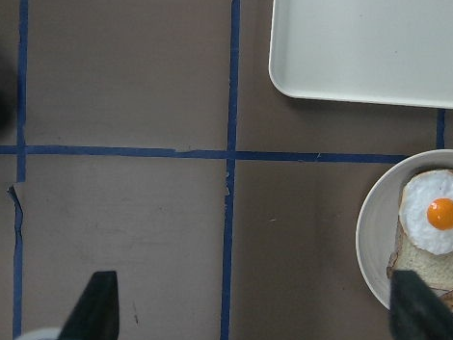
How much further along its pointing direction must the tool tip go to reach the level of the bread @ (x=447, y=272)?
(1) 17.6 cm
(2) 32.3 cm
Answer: 2
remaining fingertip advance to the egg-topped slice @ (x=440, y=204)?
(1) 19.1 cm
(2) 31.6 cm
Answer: 2
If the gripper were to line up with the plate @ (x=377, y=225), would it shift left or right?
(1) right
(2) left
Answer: 1
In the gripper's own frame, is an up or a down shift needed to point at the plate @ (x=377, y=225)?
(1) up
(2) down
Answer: 2
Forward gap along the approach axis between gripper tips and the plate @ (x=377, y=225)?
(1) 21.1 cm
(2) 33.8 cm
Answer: 2
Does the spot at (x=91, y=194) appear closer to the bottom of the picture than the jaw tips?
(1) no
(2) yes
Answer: 1
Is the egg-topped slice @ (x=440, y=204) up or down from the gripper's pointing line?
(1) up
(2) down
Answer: 2
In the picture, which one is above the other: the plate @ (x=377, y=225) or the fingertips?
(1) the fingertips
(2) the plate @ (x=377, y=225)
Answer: 2
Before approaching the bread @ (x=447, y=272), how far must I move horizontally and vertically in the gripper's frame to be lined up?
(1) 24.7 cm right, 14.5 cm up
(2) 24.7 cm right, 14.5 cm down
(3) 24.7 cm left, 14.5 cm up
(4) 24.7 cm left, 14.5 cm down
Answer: 2
